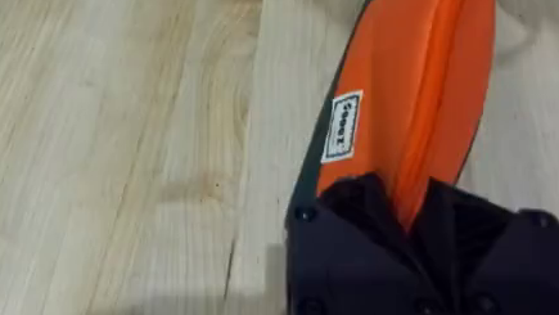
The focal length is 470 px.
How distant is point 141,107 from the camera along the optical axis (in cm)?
28.8

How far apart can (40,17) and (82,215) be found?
0.488 ft

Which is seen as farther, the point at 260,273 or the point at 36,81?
the point at 36,81

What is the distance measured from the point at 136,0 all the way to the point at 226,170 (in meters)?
0.144

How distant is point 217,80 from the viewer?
0.298 m

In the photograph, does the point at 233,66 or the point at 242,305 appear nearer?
the point at 242,305

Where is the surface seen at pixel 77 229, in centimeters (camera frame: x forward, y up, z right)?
(25.7, -3.9, -11.0)

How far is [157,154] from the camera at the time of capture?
276mm

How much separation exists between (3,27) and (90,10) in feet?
0.189

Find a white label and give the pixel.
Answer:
[341,125]

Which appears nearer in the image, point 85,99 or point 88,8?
point 85,99

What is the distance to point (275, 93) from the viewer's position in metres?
0.295

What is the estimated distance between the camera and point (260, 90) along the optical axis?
0.295 m

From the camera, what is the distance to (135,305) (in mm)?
241

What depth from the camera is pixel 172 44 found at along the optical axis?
0.309m

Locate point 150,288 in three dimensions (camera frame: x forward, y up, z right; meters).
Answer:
(0.245, -0.068, -0.067)

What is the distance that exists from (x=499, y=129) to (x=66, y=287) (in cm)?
26.4

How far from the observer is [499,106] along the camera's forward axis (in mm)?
294
